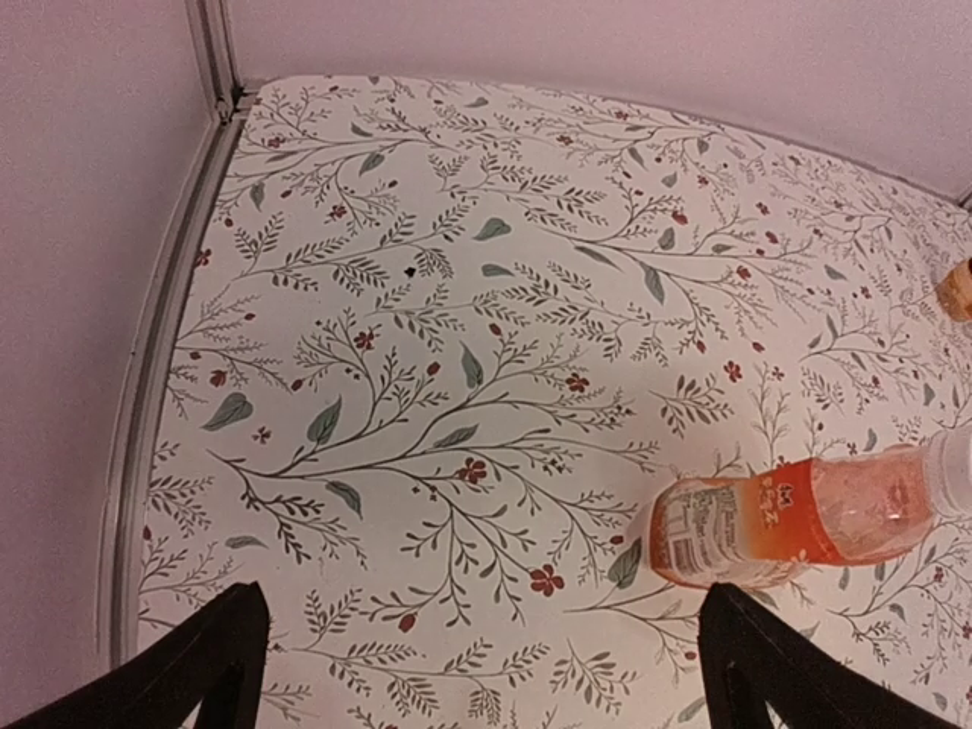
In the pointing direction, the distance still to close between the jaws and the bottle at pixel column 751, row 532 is 7 cm.
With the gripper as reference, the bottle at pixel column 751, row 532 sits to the right.
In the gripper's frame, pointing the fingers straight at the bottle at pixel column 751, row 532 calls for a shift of 11 cm right and 5 cm down.
